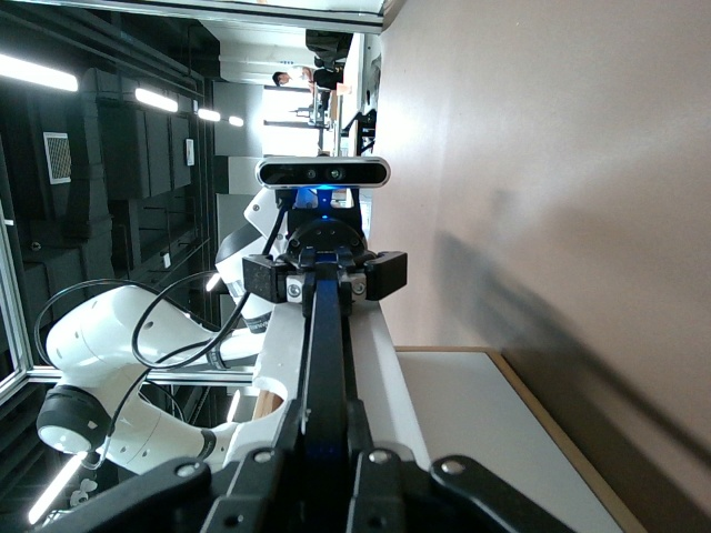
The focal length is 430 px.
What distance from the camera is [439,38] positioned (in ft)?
2.09

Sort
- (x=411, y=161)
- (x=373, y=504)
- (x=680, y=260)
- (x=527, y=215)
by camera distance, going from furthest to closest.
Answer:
(x=411, y=161)
(x=527, y=215)
(x=680, y=260)
(x=373, y=504)

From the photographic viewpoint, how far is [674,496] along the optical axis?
189mm

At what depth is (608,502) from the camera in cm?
22.5

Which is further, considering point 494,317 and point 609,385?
point 494,317

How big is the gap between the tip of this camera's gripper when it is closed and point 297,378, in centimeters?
5.8

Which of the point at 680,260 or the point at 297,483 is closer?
the point at 297,483

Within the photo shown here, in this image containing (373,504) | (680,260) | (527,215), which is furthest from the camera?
(527,215)

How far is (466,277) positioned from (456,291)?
0.04 meters

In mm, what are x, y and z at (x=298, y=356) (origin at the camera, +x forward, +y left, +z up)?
(239, 33, -49)

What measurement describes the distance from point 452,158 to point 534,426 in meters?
0.37

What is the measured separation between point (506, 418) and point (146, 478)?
0.25 m

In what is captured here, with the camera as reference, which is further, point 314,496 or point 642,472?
point 642,472

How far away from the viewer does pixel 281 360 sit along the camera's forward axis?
0.24m

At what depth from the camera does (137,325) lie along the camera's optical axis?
1.610ft

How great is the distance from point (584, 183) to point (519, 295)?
0.12m

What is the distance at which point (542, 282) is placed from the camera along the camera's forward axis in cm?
31.8

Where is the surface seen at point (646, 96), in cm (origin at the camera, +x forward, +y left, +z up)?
(21.2, -14.3, 8.6)

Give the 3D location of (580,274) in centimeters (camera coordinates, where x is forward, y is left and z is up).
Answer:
(26.8, -13.9, -0.4)

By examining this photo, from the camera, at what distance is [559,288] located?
0.966 ft

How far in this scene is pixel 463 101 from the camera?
52.8 cm

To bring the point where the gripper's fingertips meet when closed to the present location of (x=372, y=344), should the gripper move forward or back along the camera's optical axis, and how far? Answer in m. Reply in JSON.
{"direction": "forward", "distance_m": 0.081}

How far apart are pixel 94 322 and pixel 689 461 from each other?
22.56 inches

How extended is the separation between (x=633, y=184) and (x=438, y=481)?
193 mm

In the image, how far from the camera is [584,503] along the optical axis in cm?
22.5

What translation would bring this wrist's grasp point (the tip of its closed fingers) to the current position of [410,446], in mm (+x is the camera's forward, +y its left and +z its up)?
(3, -31, -10)

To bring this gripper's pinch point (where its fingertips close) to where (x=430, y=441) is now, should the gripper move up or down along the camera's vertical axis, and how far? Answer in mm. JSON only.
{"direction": "down", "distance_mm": 48}
